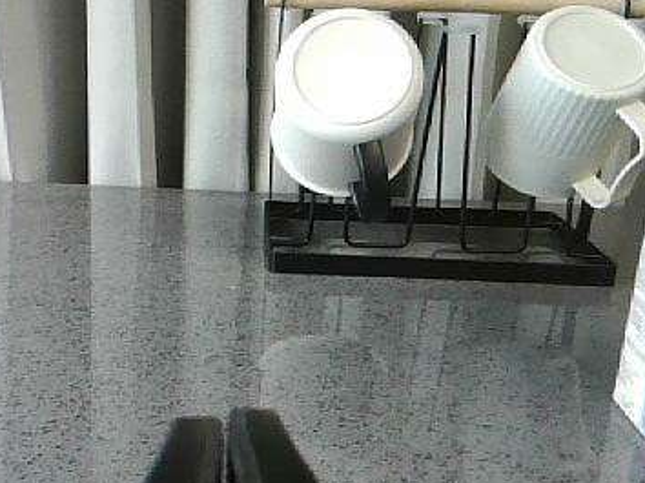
Q: camera to the surface at (210, 392) distance pls
Use cm. Digits only.
A: 41.5
Q: Need to know how much deeper the surface at (305, 301) is than the surface at (573, 440). Use cm. Digits only.
A: 13.4
Q: Is the surface at (137, 13) in front of the surface at (345, 110), as seen from the camera? Write 1 for yes and 0 for no.
A: 0
Q: Estimate how far from the lens the surface at (640, 137) is. Use cm. Digits only.
A: 52.1
Q: How far is the surface at (644, 79) from where the picture was taken in cm? Digits only.
A: 52.8
Q: Estimate, in the real 3D scene, the distance from the surface at (573, 440) to the surface at (305, 301). Use cm. Digits only.
A: 18.6
